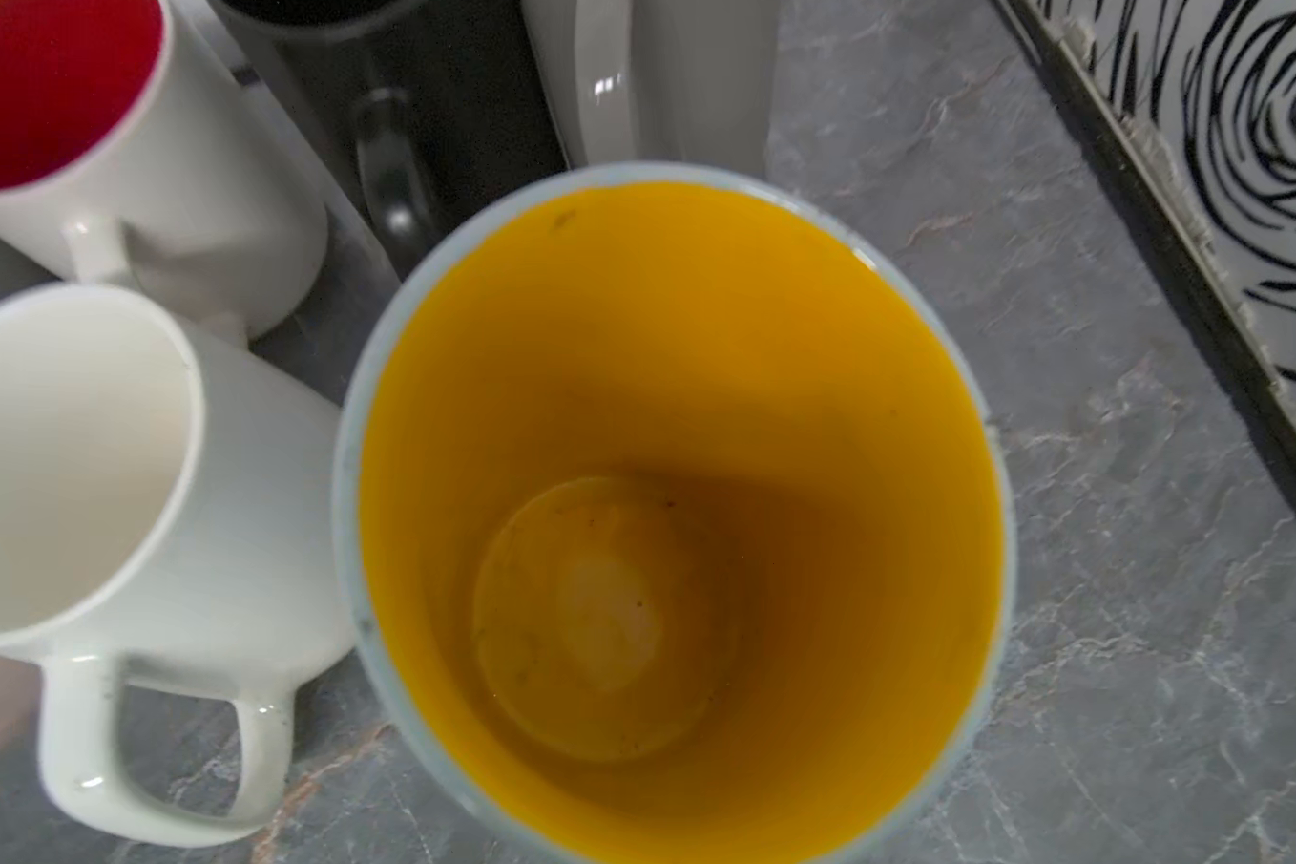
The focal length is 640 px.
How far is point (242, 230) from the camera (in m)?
0.209
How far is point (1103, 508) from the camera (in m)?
0.209
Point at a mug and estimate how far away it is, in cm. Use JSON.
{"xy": [73, 119], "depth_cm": 21.7}
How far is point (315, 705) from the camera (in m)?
0.212
